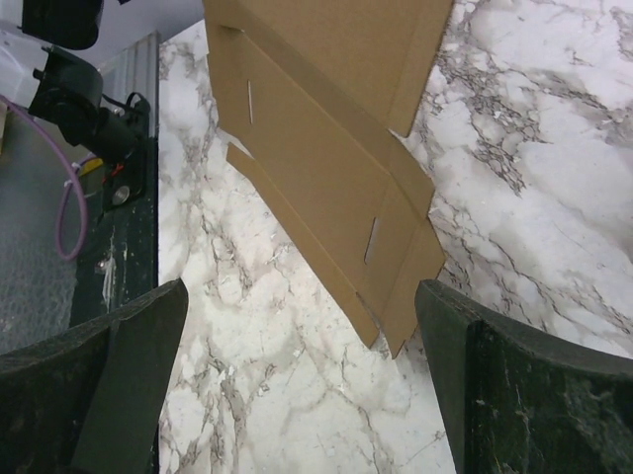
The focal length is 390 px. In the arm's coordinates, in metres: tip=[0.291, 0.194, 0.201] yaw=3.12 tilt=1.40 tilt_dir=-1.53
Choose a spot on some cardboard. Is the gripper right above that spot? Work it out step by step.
Cardboard: at (287, 71)
Spot straight below the gripper: (395, 370)
Error right in the image: about -0.027 m
Error up in the image: about 0.181 m
Image right, in the arm's axes = (cos(yaw), sin(yaw)) = (cos(3.12), sin(3.12)) = (-1.000, 0.022)
Image up, in the arm's axes = (-sin(yaw), cos(yaw)) = (-0.022, -1.000)
Move = error right * image right + error up * image up = -0.027 * (-1.000, 0.022) + 0.181 * (-0.022, -1.000) = (0.023, -0.182) m
Goal = tip + move = (0.291, 0.194) + (0.023, -0.182) = (0.314, 0.012) m
Distance to move = sqrt(0.023^2 + (-0.182)^2) = 0.183 m
Lined up (within 0.02 m)? 0.183 >= 0.02, so no
